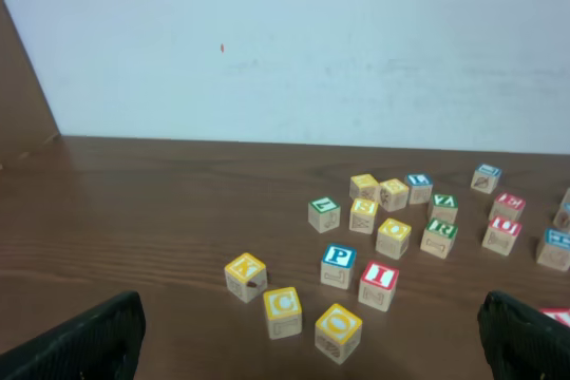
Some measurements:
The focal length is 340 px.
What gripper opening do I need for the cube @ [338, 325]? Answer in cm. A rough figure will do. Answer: Somewhere near 4 cm.
